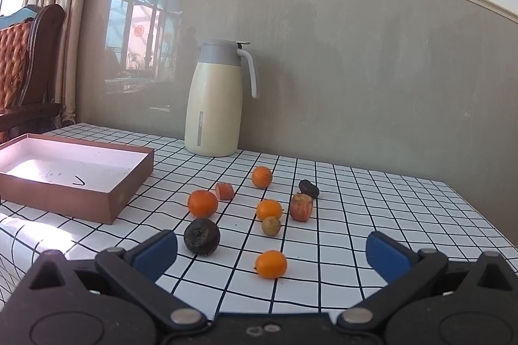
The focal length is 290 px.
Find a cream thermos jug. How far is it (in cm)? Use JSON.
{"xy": [214, 102], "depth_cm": 63.7}
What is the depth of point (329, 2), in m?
0.669
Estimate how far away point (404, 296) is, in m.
0.063
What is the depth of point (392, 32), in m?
0.668
